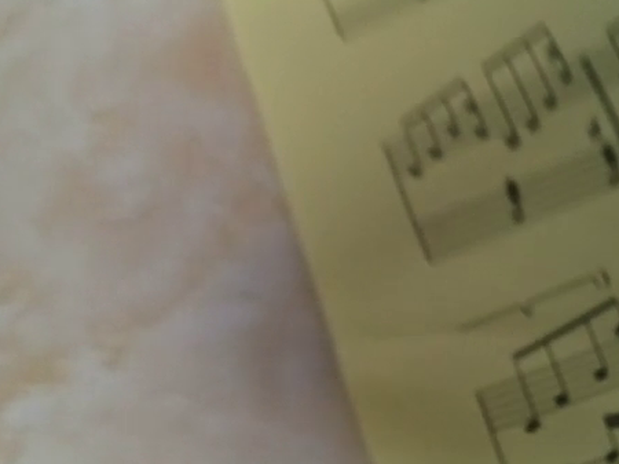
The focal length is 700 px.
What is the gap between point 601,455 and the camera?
10.5cm

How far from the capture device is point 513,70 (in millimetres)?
119

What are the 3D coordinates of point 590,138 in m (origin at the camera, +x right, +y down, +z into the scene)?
(0.047, -0.016, 0.113)

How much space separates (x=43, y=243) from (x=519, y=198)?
0.342 feet

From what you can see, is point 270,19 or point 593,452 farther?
point 270,19

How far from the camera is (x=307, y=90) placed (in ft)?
0.44

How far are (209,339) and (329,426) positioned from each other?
29mm

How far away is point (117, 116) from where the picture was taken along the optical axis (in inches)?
5.96

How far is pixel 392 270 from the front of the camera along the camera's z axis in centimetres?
12.3

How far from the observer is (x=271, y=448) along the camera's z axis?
0.13 meters

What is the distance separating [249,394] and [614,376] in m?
0.07

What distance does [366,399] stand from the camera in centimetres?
12.1

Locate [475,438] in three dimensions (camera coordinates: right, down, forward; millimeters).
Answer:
(28, 34, 113)

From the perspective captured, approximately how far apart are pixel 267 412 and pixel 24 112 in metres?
0.10

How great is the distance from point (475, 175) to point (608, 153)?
23 mm

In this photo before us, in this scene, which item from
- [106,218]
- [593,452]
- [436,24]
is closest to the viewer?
[593,452]

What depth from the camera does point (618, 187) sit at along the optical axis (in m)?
0.11

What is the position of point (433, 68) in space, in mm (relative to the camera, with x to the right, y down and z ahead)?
(23, -30, 125)

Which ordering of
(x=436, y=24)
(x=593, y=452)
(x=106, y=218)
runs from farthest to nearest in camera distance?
(x=106, y=218) > (x=436, y=24) > (x=593, y=452)

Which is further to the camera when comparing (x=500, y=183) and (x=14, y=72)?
(x=14, y=72)

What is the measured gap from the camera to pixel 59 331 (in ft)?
0.49

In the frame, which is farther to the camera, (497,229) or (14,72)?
(14,72)

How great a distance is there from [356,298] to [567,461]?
4.5cm
